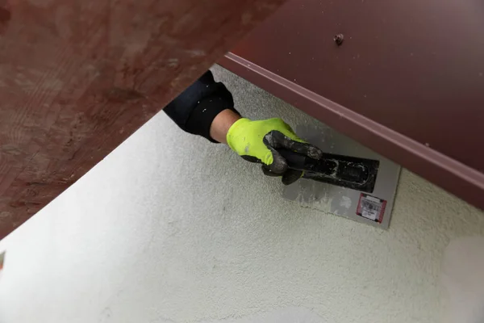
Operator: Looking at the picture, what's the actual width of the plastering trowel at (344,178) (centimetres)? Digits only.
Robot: 13
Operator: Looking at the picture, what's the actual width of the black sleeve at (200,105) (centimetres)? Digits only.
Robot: 12
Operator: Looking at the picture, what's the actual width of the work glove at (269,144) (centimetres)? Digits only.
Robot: 10
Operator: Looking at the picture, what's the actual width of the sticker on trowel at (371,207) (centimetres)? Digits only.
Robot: 4
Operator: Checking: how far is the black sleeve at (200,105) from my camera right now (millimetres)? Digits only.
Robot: 1236
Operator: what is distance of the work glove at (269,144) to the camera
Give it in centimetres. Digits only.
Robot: 111
